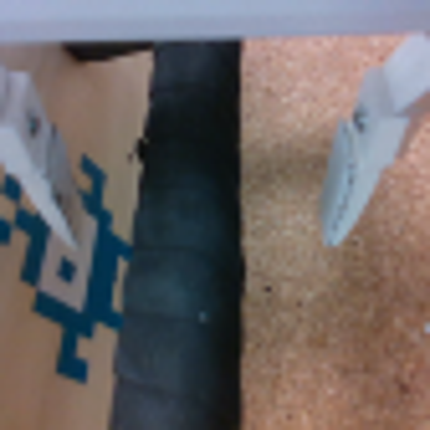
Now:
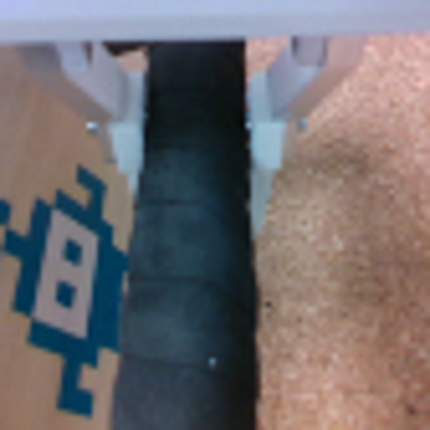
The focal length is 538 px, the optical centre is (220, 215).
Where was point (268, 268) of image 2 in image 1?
[269, 257]
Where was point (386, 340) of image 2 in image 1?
[380, 324]
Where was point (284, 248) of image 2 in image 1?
[284, 238]
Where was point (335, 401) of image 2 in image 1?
[331, 380]
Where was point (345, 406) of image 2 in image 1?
[341, 384]
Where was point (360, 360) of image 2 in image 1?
[356, 342]
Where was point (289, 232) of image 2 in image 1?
[289, 224]
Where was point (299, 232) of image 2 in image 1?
[299, 224]
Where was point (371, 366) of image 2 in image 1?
[366, 347]
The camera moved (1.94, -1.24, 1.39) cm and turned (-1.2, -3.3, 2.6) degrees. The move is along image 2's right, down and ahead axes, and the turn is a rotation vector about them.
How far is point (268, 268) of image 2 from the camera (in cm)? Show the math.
Same point in image 1: (269, 257)
Lens distortion: small
Without the rotation = (269, 257) rotated by (1.2, 3.3, -2.6) degrees = (302, 243)
Disparity in x = 302 - 268 = 34 px
Pixels from centre = 302 - 220 = 82 px
Depth = (focal length * move right - pixels from centre * move ahead) / disparity = (538 * 1.94 - 82 * 1.39) / 34 = (1043.72 - 113.98) / 34 = 929.74 / 34 = 27.3 cm
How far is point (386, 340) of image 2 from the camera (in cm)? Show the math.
Same point in image 1: (380, 324)
Lens distortion: small
Without the rotation = (380, 324) rotated by (1.2, 3.3, -2.6) degrees = (418, 306)
Disparity in y = 306 - 340 = -34 px
Pixels from centre = 306 - 215 = 91 px
Depth = (focal length * move down - pixels from centre * move ahead) / disparity = (538 * (-1.24) - 91 * 1.39) / (-34) = (-667.12 - 126.49) / (-34) = -793.61 / (-34) = 23.3 cm
